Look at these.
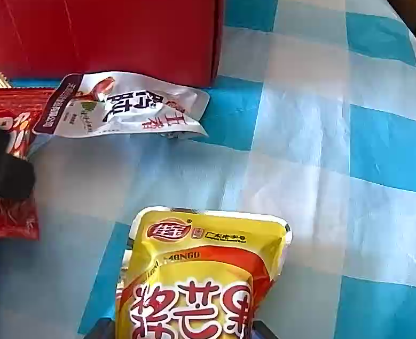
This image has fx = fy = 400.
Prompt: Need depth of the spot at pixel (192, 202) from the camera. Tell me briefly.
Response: It's about 7.6 inches away.

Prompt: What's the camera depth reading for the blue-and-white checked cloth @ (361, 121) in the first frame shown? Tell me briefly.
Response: The depth is 9.0 inches.

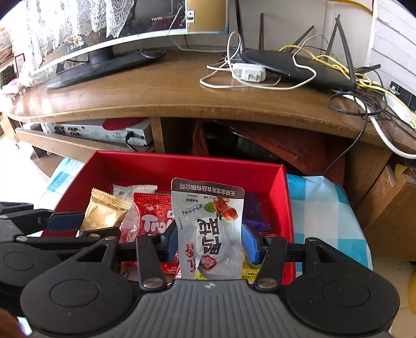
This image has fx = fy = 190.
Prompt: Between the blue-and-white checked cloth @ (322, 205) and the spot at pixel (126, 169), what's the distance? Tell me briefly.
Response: 12.0 inches

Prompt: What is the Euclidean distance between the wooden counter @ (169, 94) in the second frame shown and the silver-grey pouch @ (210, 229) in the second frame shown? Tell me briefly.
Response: Just about 8.0 inches.

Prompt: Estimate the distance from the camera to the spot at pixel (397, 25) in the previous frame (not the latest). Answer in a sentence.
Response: The camera is 11.3 inches from the spot at pixel (397, 25) in the previous frame (not the latest).

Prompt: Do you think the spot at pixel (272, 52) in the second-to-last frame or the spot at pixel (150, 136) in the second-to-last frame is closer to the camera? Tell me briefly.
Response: The spot at pixel (150, 136) in the second-to-last frame.

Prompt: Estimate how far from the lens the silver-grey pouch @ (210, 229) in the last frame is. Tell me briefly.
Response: I'd say 5.6 inches.

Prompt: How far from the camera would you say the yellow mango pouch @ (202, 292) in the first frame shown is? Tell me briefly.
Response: It's 5.2 inches away.

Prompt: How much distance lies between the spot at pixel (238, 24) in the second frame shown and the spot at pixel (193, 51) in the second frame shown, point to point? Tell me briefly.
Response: Close to 8.7 inches.

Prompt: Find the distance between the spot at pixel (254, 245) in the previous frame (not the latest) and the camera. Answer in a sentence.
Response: The camera is 5.6 inches from the spot at pixel (254, 245) in the previous frame (not the latest).

